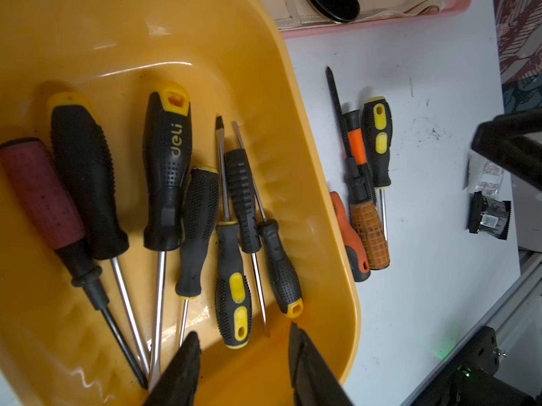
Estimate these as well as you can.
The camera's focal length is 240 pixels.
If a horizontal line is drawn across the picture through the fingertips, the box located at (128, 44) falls above it.
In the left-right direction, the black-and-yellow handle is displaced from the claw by 0.7 cm to the left.
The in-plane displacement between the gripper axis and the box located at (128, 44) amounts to 6.7 cm to the left and 10.5 cm up.
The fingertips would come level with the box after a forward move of 9.7 cm.
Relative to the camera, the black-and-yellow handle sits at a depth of 16.3 cm.
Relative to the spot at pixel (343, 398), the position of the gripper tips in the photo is higher.
